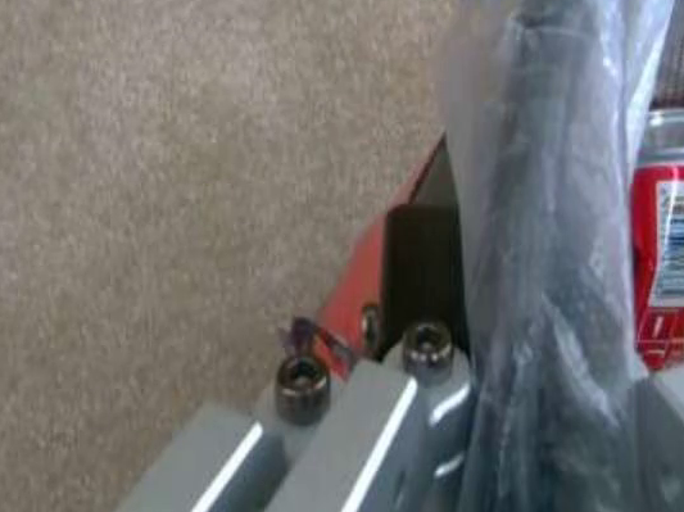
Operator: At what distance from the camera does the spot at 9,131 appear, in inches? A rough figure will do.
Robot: 15
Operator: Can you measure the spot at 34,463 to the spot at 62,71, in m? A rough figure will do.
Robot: 0.18
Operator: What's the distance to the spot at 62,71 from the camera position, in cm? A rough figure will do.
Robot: 40
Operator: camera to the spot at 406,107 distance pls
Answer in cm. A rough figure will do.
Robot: 43
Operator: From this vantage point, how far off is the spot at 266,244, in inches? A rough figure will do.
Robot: 15
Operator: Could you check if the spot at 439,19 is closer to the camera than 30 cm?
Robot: No
